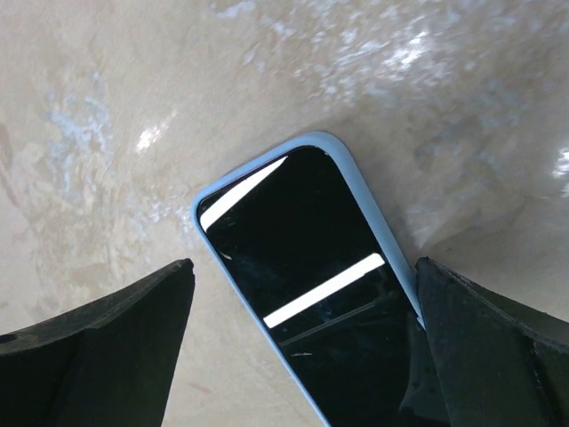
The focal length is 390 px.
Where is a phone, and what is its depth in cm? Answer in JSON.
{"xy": [289, 220], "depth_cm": 14.9}
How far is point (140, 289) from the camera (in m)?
0.11
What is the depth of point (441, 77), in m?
0.12
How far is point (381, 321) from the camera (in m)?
0.15
